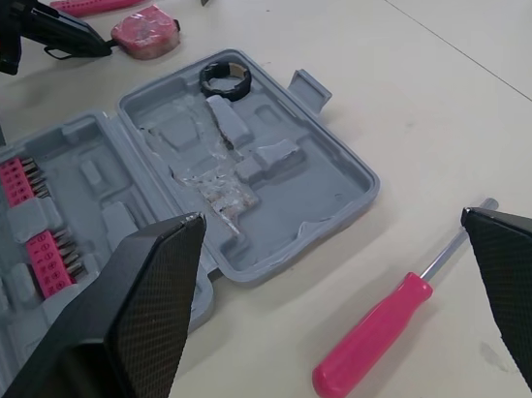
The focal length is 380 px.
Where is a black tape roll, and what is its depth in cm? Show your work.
Position in the image: (219, 70)
Opposite edges: (200, 81), (251, 81)
Size in pixels = 251 - 200 = 51 px
Actual size: about 4.3 cm
Distance from the camera = focal length * actual size / size in pixels = 380 * 4.3 / 51 = 32.0 cm
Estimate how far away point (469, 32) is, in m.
0.387
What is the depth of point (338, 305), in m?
0.226
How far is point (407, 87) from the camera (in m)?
0.339
